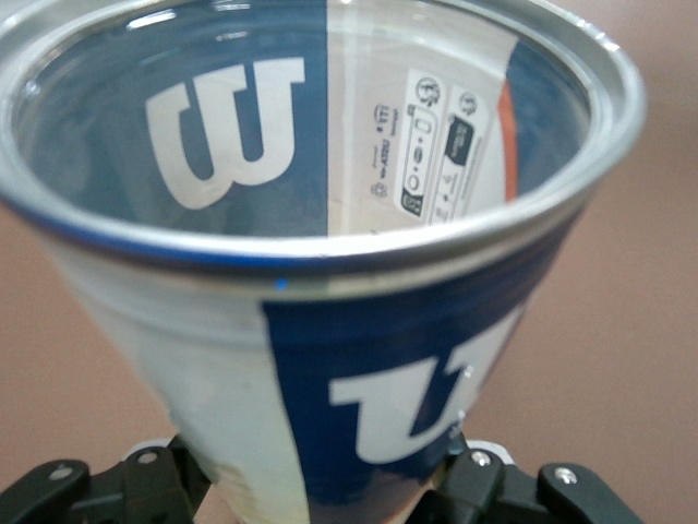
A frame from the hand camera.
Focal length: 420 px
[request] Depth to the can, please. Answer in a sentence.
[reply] In this image, the depth of the can is roughly 17.1 cm.
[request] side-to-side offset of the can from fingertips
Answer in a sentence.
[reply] The off-center distance of the can from the gripper centerline is 0.7 cm left.
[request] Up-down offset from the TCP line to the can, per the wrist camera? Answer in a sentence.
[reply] The gripper's vertical error to the can, expressed in its own frame, is 8.6 cm up.
